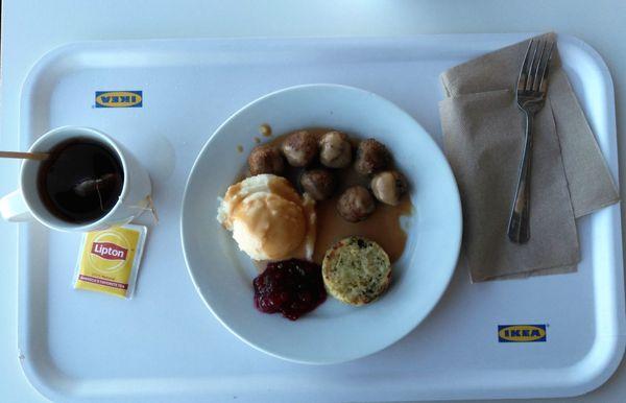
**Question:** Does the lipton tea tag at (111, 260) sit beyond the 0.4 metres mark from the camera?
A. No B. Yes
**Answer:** B

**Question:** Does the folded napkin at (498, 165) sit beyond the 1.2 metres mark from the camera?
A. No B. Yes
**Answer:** A

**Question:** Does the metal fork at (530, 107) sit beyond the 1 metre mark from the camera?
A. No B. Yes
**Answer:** A

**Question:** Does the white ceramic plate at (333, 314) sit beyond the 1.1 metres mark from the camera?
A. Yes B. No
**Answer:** B

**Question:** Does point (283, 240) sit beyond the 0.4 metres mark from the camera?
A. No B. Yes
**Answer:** B

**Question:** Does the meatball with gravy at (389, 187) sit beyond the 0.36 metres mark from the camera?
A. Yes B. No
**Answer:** A

